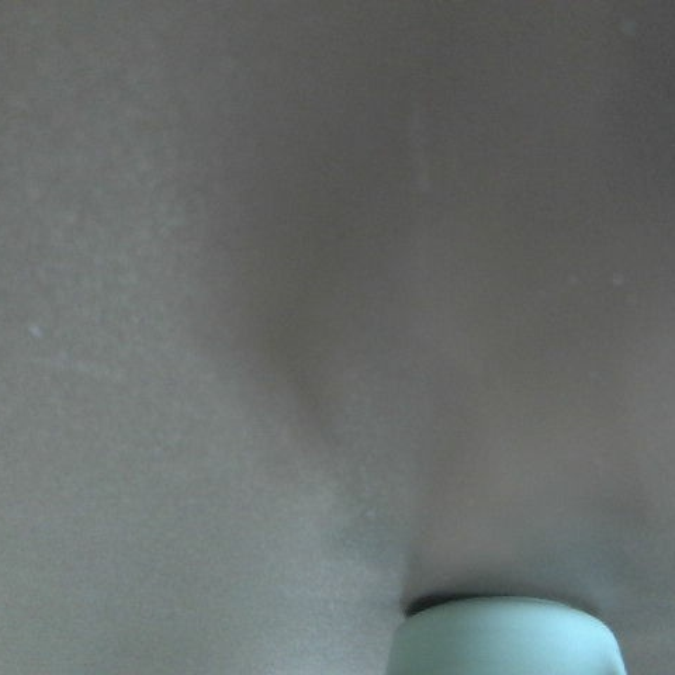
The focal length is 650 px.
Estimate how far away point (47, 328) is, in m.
0.083
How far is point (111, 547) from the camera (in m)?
0.140
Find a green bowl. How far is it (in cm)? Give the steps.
Pixel: (481, 636)
Opposite edges: (395, 636), (613, 636)
Apparent size = 613 - 395 = 218 px
Real size: about 5.3 cm
Depth = focal length * real size / apparent size = 650 * 5.3 / 218 = 15.8 cm
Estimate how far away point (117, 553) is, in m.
0.142
